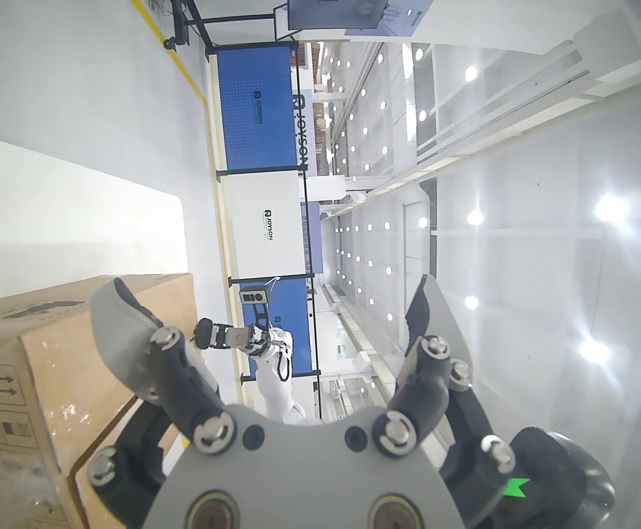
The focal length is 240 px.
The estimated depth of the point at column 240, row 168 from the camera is 3.00 m.
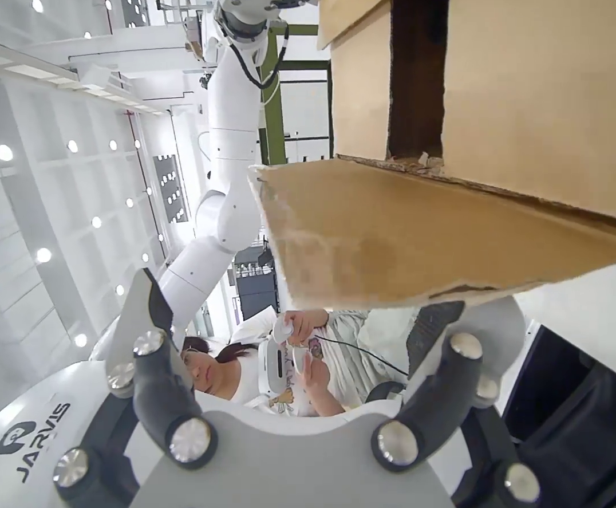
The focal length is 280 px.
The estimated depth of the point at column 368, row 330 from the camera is 0.77 m.
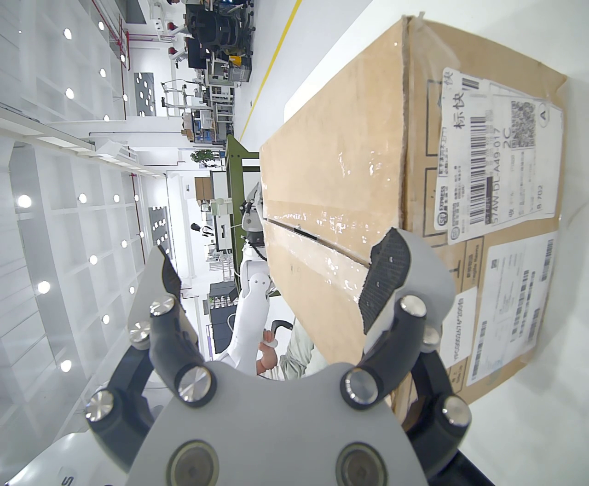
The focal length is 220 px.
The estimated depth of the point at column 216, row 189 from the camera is 1.77 m.
